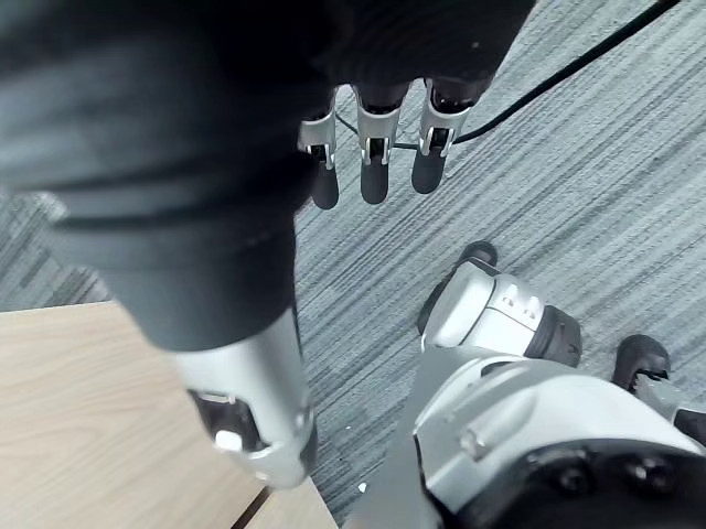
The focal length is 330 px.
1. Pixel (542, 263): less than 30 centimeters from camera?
No
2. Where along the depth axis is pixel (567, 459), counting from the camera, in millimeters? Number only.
74
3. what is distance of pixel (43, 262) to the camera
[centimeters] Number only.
86
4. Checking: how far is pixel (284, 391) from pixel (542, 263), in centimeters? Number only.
56
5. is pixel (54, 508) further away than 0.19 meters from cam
Yes
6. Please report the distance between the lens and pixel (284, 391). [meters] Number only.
0.07
